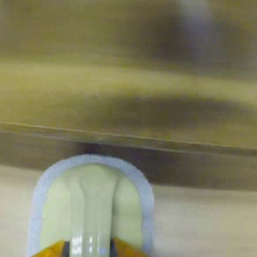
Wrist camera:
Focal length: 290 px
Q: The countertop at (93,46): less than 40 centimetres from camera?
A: yes
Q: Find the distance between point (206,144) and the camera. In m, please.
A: Maybe 0.139 metres.
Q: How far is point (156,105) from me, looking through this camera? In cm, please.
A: Close to 15.0 centimetres.
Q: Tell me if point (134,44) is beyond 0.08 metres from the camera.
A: yes
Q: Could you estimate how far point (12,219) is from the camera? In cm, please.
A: It's roughly 21.0 centimetres from the lens.
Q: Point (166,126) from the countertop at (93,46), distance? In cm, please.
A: My estimate is 7.6 centimetres.
